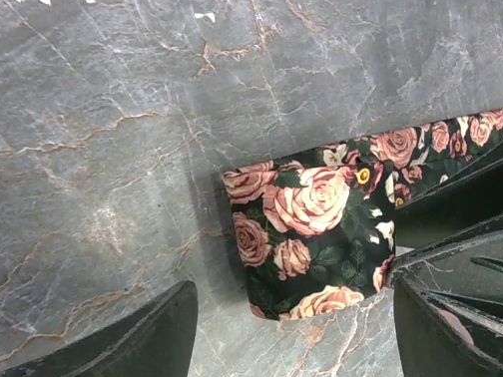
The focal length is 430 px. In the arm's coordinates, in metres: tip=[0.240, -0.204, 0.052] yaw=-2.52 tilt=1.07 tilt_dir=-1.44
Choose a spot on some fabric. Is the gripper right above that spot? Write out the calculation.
Fabric: at (317, 199)
Where the gripper would land: (257, 285)
Error right in the image ≈ 0.013 m
Error up in the image ≈ 0.031 m
Image right, in the arm's axes = (cos(yaw), sin(yaw)) = (cos(-2.52), sin(-2.52)) = (-0.813, -0.582)
Image up, in the arm's axes = (-sin(yaw), cos(yaw)) = (0.582, -0.813)
Move = error right × image right + error up × image up = 0.013 × (-0.813, -0.582) + 0.031 × (0.582, -0.813) = (0.007, -0.033) m
Goal = tip + move = (0.240, -0.204) + (0.007, -0.033) = (0.247, -0.237) m
Length of the move = √(0.007² + (-0.033)²) = 0.034 m
Lined up (within 0.02 m)? 0.034 ≥ 0.02, so no
